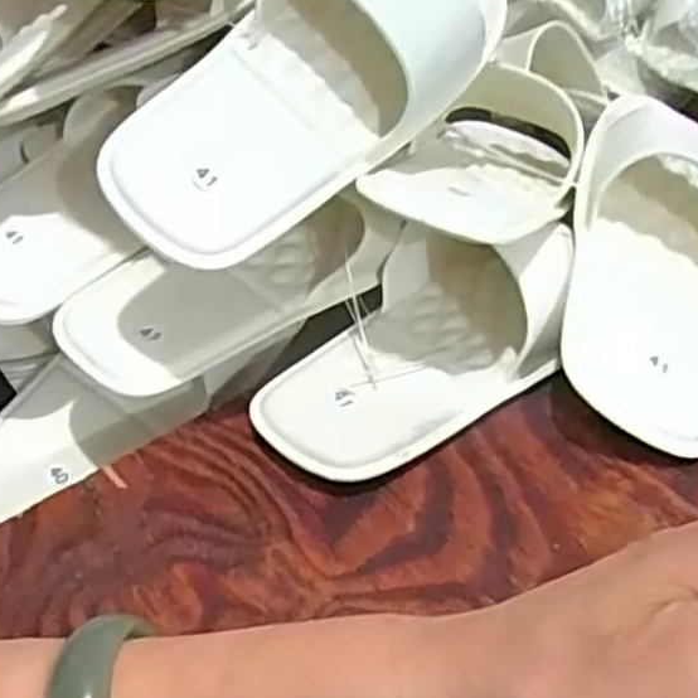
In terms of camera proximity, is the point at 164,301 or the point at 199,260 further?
the point at 164,301

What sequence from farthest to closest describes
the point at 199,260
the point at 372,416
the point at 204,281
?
the point at 204,281 > the point at 372,416 > the point at 199,260

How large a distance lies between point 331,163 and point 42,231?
153 mm

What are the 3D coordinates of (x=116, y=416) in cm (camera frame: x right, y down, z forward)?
(-12.2, 3.5, 45.0)

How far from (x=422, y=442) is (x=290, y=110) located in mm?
159

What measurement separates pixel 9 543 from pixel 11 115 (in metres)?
0.201

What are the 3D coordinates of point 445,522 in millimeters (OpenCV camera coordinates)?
(38, 69, 361)

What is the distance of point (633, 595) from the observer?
197mm

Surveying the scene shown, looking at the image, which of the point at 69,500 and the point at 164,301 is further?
the point at 164,301

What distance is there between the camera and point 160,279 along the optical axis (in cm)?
42.7

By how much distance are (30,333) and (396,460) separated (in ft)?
0.818

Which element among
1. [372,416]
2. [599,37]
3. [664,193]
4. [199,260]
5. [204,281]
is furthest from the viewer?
[599,37]

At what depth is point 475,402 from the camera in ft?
1.328

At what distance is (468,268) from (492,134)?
0.117 metres

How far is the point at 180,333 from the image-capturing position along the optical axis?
402 millimetres

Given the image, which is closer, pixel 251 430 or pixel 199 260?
pixel 199 260

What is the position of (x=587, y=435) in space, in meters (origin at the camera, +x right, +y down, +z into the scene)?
(0.106, 0.039, 0.410)

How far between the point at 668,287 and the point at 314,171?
0.179m

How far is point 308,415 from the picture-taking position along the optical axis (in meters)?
0.389

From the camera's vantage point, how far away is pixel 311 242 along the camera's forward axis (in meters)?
0.465

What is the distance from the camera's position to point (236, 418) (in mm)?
401

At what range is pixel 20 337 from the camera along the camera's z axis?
50.2 centimetres

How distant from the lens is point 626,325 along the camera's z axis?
409mm
